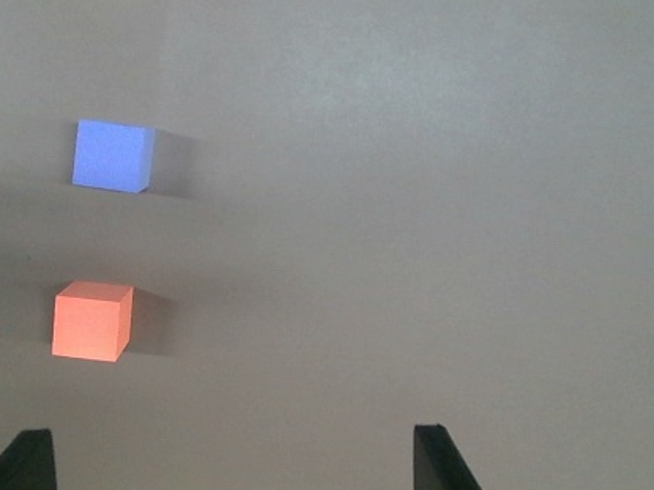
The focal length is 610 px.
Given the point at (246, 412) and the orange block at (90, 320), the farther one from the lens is the point at (246, 412).
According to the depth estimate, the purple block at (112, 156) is 53.7 cm from the camera.
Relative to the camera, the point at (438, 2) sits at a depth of 59.6 cm.
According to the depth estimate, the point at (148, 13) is 57.2 cm from the camera.
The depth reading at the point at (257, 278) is 63.8 cm.
